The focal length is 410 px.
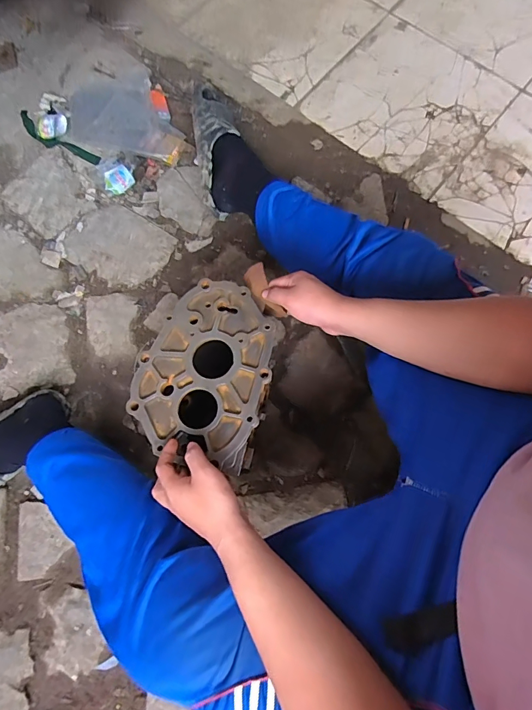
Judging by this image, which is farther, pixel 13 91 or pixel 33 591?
pixel 13 91

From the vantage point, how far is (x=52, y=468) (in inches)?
25.66

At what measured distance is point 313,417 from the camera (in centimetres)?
83.9

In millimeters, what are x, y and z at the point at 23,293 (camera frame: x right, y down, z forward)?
(-543, -139, 930)

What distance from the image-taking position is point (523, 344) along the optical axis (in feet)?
1.44

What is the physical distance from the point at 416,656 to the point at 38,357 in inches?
33.25

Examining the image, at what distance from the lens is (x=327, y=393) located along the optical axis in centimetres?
84.1

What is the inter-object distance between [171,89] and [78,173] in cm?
31.6

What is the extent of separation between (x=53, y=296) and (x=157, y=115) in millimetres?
495

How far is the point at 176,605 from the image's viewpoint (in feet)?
1.53

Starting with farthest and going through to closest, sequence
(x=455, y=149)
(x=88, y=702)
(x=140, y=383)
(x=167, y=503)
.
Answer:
(x=455, y=149), (x=88, y=702), (x=140, y=383), (x=167, y=503)

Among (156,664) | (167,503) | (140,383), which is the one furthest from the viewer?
(140,383)

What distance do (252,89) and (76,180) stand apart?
0.48 meters

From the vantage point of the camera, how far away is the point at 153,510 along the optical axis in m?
0.56

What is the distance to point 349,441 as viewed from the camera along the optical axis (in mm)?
828

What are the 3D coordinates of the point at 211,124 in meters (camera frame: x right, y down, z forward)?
(-0.116, -0.491, 0.884)

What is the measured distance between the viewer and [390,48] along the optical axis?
1.06 m

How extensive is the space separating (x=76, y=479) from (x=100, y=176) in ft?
2.32

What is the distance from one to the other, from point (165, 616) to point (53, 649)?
48.6 cm

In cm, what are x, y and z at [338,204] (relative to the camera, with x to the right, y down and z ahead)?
(16.5, -34.4, 94.9)

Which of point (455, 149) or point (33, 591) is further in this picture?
point (455, 149)

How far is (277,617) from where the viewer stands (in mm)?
399
